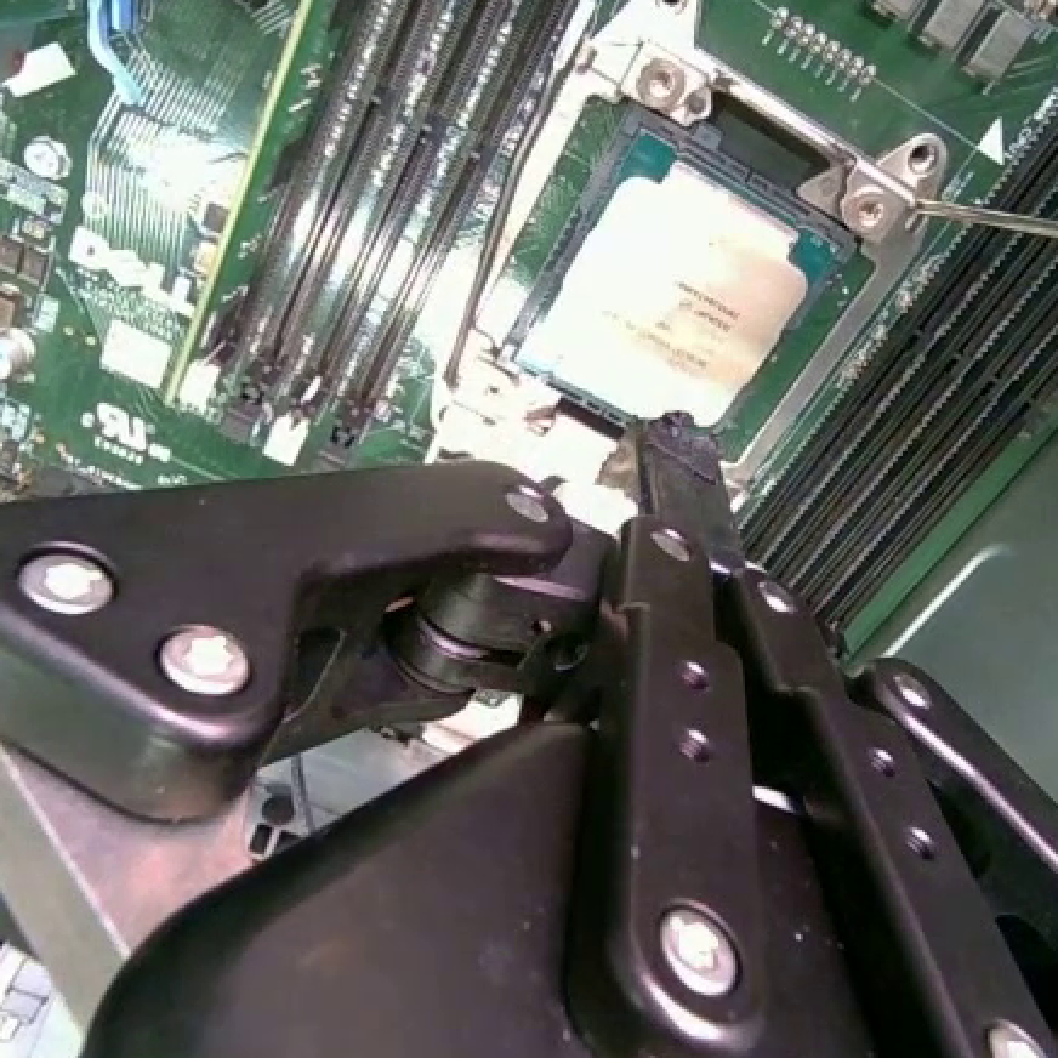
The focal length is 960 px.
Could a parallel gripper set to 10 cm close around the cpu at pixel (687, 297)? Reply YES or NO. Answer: YES.
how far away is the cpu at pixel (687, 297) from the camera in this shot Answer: 190 mm.
